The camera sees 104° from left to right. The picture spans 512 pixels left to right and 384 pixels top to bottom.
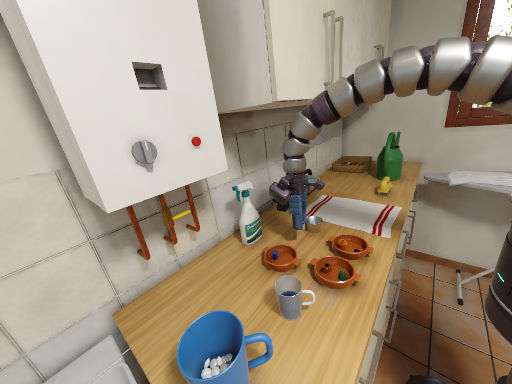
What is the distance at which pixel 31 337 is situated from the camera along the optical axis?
49.3cm

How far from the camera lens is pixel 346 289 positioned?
1.930 ft

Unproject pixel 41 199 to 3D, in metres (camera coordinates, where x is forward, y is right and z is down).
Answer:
(0.475, -0.505, 0.018)

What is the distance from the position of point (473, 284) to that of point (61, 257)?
8.109 feet

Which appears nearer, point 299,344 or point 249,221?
point 299,344

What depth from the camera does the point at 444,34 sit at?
1.313m

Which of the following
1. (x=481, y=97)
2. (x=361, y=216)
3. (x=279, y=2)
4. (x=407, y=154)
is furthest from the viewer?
(x=407, y=154)

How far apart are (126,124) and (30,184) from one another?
0.288 meters

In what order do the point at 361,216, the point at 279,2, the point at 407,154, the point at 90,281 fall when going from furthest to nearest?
the point at 407,154
the point at 361,216
the point at 90,281
the point at 279,2

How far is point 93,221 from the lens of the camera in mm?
556

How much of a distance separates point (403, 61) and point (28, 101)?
2.662 feet

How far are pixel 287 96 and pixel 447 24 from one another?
1548 mm

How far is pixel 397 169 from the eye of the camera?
4.224ft

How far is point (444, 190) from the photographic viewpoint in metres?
1.584

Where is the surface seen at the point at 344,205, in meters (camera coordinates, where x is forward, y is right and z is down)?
(1.079, 0.474, 0.072)

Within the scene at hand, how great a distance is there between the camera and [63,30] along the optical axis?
0.319 meters

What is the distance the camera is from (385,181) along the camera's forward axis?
3.625 ft

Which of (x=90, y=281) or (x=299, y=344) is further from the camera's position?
(x=90, y=281)

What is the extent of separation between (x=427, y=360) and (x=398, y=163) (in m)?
1.151

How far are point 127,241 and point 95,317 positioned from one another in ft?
0.745

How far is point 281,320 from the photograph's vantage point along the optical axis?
52.6 cm

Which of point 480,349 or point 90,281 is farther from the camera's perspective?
point 480,349

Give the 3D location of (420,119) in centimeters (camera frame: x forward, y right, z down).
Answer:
(153.1, 124.9, -55.0)
